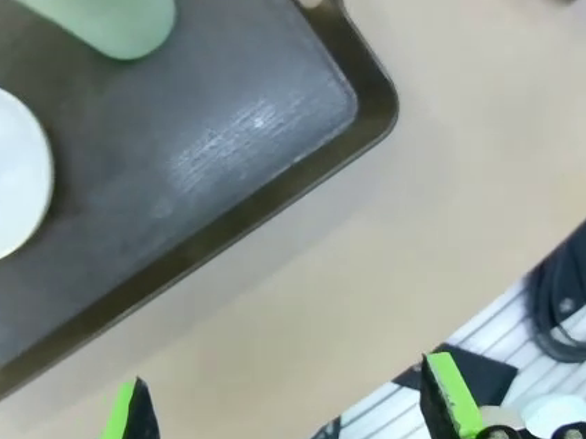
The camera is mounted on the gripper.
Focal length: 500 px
what depth is the point at (311, 20) at
Use centimeters. Use a full sentence.
The distance from the camera to the point at (311, 20) is 33.5 cm.
Would you say the point at (481, 170) or the point at (201, 77) is farther from the camera? Use a full sentence.
Ranking the point at (481, 170) and the point at (201, 77) by depth, the farther comes out as the point at (481, 170).
Looking at this photo, what's the depth of the point at (574, 191)? Use centimeters. Tell me briefly.
The point at (574, 191) is at a depth of 40.6 cm.
Can you estimate how far the point at (574, 191) is from the point at (201, 77)? Use centimeters. Use a full sentence.
Between the point at (201, 77) and the point at (574, 191), the distance is 33.4 cm.
Give me the depth of the point at (136, 162). Use centimeters. Use a full sentence.
As far as I can tell, the point at (136, 162) is 32.0 cm from the camera.
Q: distance between the point at (136, 162) and the point at (223, 238)? Use centimeters. Use a full sentence.
In the real scene, the point at (136, 162) and the point at (223, 238) are separated by 7.7 cm, point to point.
Distance of the point at (311, 20) relative to the point at (180, 64)? Use centimeters. Use a full sentence.
Between the point at (180, 64) and the point at (311, 20), the distance is 9.8 cm.
How far is the point at (180, 64) from where the picture was taken? Use centimeters. Tell me briefly.
The depth of the point at (180, 64) is 32.1 cm.
